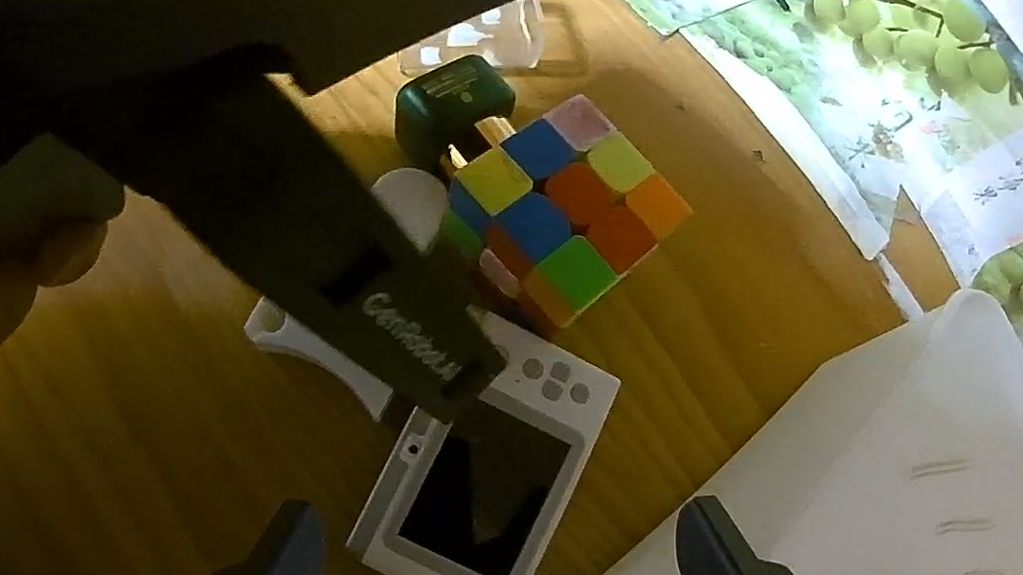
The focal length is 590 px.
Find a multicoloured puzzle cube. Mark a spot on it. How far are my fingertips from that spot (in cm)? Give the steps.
Where the fingertips would meet: at (508, 514), depth: about 12.9 cm
Multicoloured puzzle cube: at (555, 212), depth: about 16.7 cm
Ahead = object depth - fingertip depth = 16.7 - 12.9 = 3.8 cm
Right of the fingertips: about 1.4 cm
Down from the fingertips: about -7.7 cm
Distance = sqrt(ahead^2 + right^2 + down^2) = sqrt(3.8^2 + 1.4^2 + (-7.7)^2) = 8.7 cm
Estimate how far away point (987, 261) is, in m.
0.268
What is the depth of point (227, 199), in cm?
6.5
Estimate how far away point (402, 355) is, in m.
0.102
